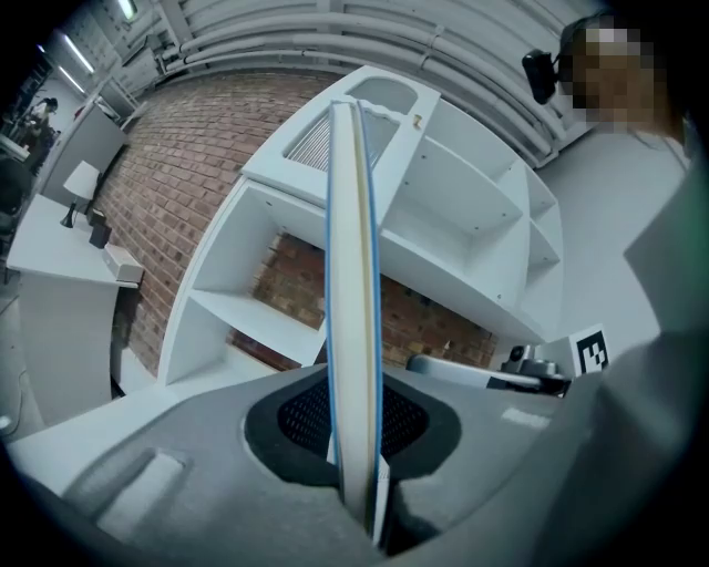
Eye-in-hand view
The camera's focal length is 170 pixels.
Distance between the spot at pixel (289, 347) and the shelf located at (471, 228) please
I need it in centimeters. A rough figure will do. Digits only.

70

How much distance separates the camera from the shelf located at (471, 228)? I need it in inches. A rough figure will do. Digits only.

21

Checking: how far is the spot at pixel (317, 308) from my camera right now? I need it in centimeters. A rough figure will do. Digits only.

56

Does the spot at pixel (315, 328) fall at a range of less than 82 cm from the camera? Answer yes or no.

Yes.

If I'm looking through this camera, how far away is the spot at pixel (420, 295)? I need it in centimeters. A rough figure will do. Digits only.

60

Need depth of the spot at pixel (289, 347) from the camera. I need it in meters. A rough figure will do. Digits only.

0.26

